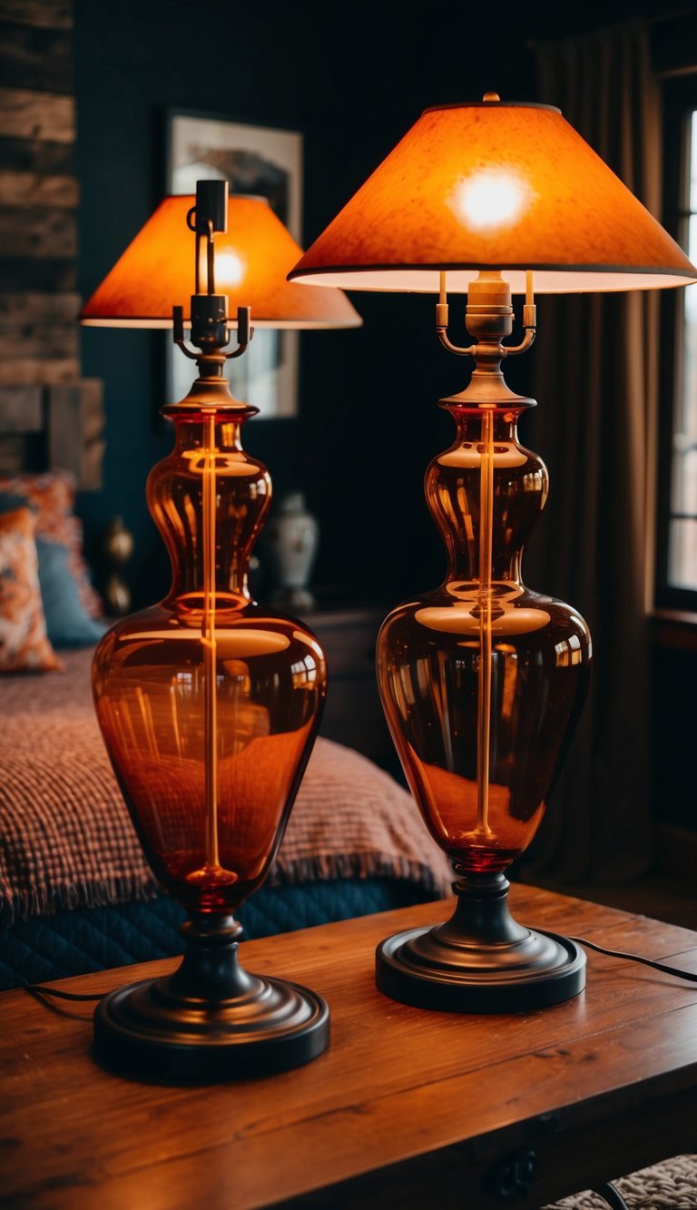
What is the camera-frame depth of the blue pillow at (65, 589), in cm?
402.0
